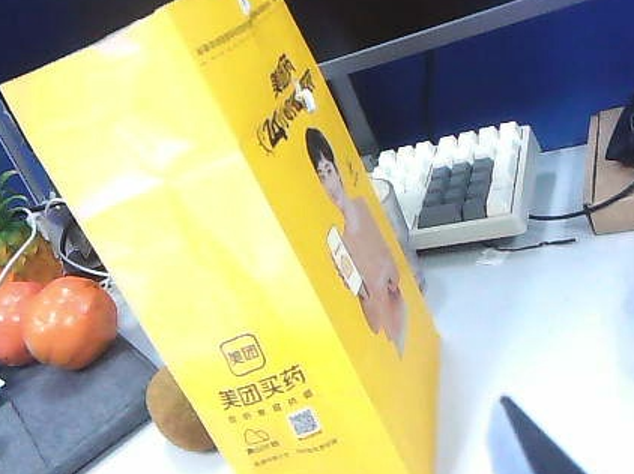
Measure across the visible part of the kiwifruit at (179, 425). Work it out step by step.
Real size ~ 5.9 cm
Edges: (150, 380), (197, 452)
Apparent size = sqrt((197 - 150)**2 + (452 - 380)**2) = 86 px
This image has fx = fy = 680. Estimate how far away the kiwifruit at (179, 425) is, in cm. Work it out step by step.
Depth = focal length * real size / apparent size = 680 * 5.9 / 86 = 46.7 cm
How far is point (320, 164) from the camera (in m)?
0.367
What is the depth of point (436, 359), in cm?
43.9
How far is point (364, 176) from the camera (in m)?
0.424
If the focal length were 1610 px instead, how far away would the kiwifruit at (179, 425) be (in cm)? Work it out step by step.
Depth = focal length * real size / apparent size = 1610 * 5.9 / 86 = 110.5 cm
